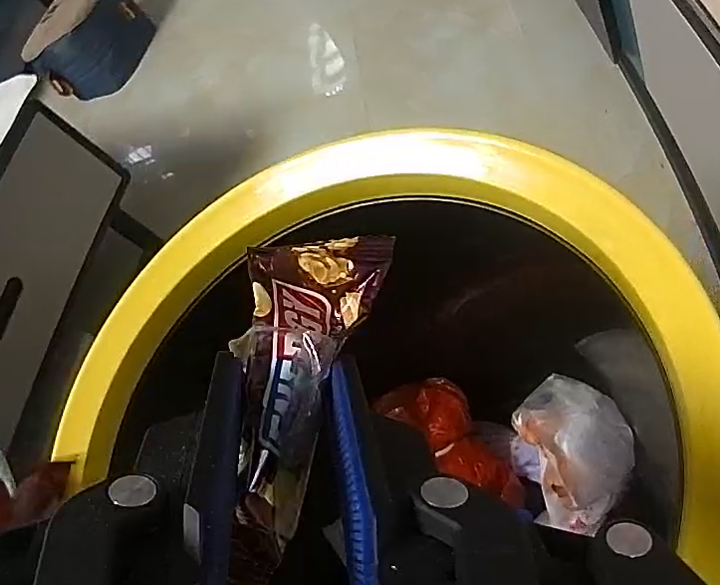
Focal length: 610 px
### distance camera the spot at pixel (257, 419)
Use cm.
11.5 centimetres

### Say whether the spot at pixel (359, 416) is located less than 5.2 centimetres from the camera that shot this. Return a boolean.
False

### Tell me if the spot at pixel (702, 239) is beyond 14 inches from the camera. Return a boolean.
True

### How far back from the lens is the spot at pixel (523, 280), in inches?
10.0 inches

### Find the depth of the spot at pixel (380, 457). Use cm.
9.2 centimetres

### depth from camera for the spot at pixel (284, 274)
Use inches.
5.1 inches

